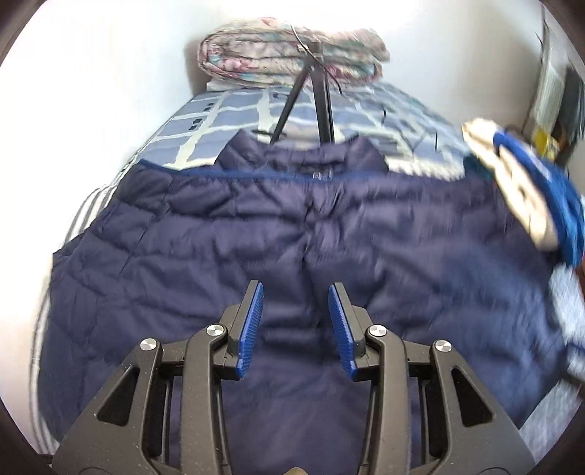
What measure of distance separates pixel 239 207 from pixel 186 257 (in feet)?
0.237

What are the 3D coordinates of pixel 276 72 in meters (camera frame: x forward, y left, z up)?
(0.636, 0.057, 0.540)

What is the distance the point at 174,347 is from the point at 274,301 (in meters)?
0.097

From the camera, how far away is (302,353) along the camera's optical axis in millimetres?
135

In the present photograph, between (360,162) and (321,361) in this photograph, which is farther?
(360,162)

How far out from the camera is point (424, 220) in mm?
216

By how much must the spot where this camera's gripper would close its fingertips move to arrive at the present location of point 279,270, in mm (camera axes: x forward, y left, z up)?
(48, 10, 3)

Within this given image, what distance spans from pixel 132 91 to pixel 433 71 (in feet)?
4.930

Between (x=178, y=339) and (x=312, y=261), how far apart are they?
120 millimetres

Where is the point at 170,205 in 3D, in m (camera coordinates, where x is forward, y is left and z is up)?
(0.215, 0.130, 0.027)

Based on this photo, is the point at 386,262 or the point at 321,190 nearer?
the point at 386,262

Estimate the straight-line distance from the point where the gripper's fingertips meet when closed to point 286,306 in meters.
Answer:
0.035

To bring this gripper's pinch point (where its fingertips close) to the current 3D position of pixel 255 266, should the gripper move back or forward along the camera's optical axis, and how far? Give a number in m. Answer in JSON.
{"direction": "forward", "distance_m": 0.049}

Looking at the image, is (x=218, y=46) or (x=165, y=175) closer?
(x=165, y=175)

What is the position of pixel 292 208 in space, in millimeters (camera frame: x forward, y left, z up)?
(224, 1, 22)

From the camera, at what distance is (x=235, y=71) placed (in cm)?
60.3

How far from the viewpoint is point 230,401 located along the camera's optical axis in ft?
0.353

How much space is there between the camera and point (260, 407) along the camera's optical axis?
108 mm

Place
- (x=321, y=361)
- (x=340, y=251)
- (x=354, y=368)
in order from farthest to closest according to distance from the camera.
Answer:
1. (x=340, y=251)
2. (x=321, y=361)
3. (x=354, y=368)

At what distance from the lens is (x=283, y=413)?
106 mm

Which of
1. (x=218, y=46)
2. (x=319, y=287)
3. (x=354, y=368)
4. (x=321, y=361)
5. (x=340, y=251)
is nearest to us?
(x=354, y=368)

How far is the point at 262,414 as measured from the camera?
0.343 feet

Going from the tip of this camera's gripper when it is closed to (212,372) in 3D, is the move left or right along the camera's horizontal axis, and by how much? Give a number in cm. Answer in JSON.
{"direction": "left", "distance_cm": 2.5}

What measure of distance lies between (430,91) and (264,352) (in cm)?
157.3

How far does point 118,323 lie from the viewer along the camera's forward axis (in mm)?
130

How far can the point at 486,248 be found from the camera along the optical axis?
0.636 feet

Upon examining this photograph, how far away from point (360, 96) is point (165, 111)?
0.631m
